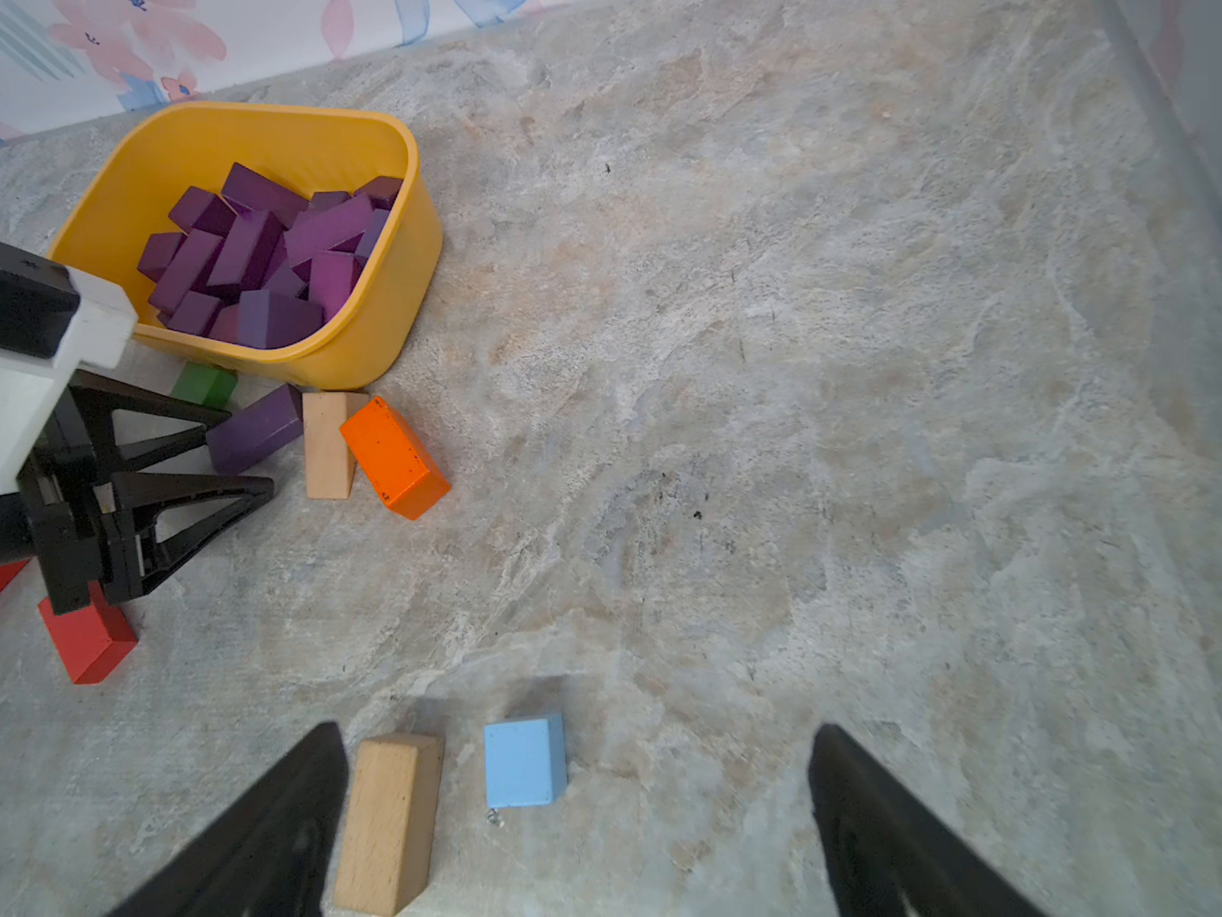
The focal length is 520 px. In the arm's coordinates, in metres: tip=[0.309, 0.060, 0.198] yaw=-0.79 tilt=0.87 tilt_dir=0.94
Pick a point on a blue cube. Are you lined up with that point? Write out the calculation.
Blue cube: at (525, 764)
Going straight down, the gripper lands at: (656, 710)
Offset right in the image ≈ -0.059 m
Offset up in the image ≈ -0.021 m
Image right, in the arm's axes = (cos(yaw), sin(yaw)) = (cos(-0.79), sin(-0.79)) = (0.704, -0.710)
Image up, in the arm's axes = (-sin(yaw), cos(yaw)) = (0.710, 0.704)
Move = offset right × image right + offset up × image up = -0.059 × (0.704, -0.710) + (-0.021) × (0.710, 0.704) = (-0.056, 0.027) m
Target = tip + move = (0.309, 0.060) + (-0.056, 0.027) = (0.253, 0.087) m
Length of the move = √((-0.056)² + 0.027²) = 0.062 m
Lined up (within 0.02 m)? 0.062 ≥ 0.02, so no
